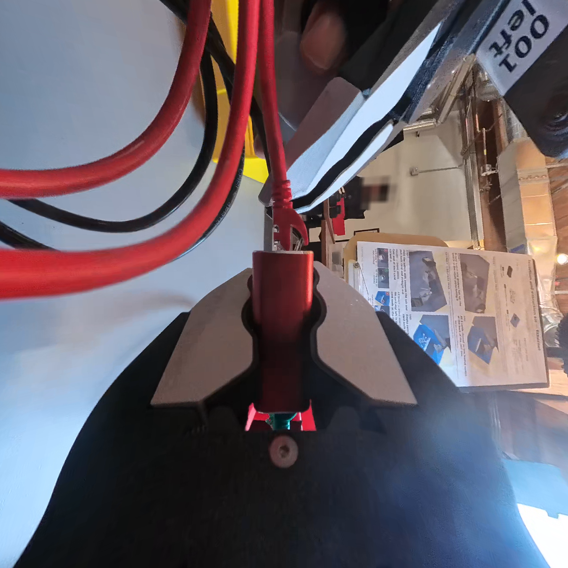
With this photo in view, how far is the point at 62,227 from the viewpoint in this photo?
0.130 metres

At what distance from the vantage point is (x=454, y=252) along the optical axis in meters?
0.507

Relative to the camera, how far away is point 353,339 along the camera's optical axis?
0.265 ft

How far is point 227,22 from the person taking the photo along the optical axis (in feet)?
0.717

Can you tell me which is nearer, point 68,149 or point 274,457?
point 274,457

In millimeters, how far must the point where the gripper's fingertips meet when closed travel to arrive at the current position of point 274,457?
104

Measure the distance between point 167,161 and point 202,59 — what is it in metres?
0.132

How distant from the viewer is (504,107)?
3.000 metres

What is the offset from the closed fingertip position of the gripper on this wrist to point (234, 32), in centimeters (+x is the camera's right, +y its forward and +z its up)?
(-4.6, 7.9, 22.7)

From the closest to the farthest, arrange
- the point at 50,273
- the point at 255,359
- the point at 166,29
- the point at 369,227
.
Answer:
the point at 50,273, the point at 255,359, the point at 166,29, the point at 369,227

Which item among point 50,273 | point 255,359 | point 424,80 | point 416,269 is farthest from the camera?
point 416,269

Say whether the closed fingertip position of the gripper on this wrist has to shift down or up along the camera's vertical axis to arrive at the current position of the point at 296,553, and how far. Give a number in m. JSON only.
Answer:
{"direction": "down", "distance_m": 0.051}

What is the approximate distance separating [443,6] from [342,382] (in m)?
0.129

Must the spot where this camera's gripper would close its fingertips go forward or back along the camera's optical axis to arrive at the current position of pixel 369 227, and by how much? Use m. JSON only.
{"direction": "forward", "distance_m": 4.305}

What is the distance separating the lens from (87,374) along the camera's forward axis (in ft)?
0.460

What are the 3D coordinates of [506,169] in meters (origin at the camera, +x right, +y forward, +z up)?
(2.588, 2.774, 1.331)

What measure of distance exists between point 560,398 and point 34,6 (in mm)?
3353

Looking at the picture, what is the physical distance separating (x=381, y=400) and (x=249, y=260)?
1.076 ft

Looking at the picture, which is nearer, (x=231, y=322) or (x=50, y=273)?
(x=50, y=273)

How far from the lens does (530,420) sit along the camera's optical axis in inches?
123.49

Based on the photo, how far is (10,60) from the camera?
0.111 meters

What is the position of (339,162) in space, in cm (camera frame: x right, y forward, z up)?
(2.9, 12.6, 6.4)

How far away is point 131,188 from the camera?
172 millimetres

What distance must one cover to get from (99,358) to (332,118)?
0.592ft

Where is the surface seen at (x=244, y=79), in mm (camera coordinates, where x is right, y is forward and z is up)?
(-11, 67, 58)

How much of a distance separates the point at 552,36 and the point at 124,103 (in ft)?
0.790

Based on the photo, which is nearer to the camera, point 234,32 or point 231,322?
point 231,322
